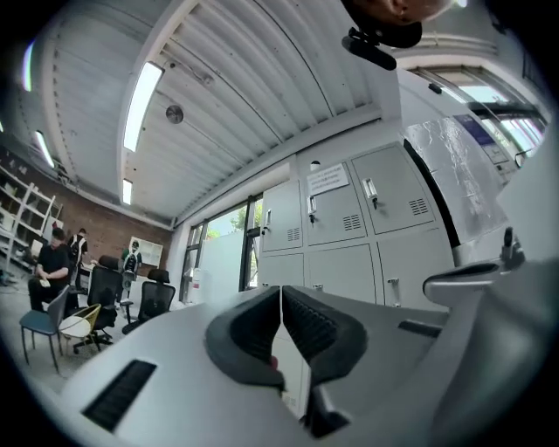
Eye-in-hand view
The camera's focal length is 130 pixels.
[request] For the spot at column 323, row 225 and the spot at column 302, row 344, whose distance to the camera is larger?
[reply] the spot at column 323, row 225
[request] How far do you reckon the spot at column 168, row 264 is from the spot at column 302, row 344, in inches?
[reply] approx. 188.1 inches
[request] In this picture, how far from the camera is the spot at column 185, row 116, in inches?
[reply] approx. 45.0 inches
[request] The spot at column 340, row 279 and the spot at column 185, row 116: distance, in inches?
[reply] approx. 85.6 inches
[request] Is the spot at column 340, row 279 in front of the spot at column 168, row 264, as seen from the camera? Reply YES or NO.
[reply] YES
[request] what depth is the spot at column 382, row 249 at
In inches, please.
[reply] approx. 16.8 inches
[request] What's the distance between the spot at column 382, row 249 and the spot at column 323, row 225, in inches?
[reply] approx. 10.7 inches
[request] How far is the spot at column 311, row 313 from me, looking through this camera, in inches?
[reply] approx. 2.7 inches
